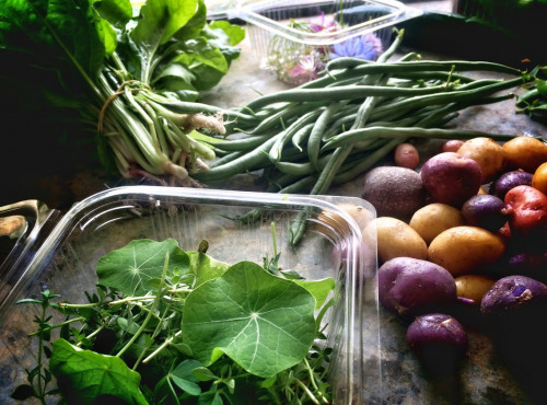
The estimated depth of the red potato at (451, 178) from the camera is 60 cm.
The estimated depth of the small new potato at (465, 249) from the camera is 57 cm.
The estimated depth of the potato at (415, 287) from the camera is 54 cm.
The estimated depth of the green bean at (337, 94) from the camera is 70 cm.
